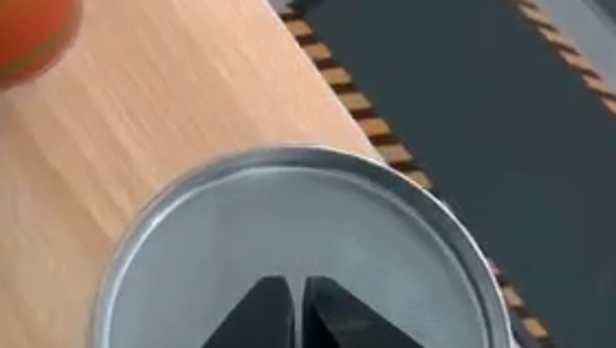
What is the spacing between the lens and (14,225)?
21.1cm

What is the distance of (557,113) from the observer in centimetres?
142.0

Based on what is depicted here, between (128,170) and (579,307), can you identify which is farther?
(579,307)

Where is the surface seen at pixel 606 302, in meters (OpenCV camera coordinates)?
(0.508, 0.222, 1.274)

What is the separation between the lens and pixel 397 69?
1.41 m

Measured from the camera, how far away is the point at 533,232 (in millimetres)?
1310

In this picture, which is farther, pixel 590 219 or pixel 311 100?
pixel 590 219

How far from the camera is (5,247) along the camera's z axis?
0.21 meters

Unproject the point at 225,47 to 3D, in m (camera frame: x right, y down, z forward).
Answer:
(-0.029, -0.044, 0.249)

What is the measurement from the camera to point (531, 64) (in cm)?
145.8

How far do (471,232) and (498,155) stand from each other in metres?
0.17

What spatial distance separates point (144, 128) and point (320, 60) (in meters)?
1.19

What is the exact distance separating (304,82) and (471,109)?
1.19 m

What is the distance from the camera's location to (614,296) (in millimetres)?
1280

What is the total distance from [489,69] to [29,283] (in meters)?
1.33

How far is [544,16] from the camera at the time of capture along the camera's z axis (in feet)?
4.97
